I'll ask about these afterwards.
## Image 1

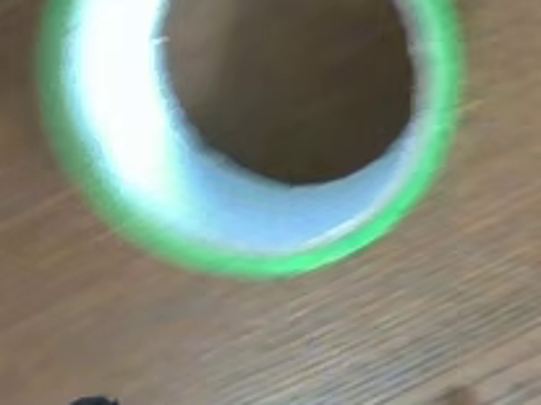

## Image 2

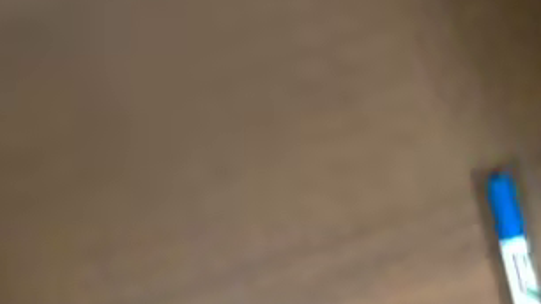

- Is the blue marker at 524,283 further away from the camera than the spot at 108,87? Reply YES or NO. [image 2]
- NO
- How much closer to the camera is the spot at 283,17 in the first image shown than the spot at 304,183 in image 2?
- 15cm
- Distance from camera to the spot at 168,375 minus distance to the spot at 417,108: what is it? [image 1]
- 4cm
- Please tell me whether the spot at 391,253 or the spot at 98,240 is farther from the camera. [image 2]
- the spot at 98,240
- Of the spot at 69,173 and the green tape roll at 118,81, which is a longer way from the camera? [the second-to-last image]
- the spot at 69,173
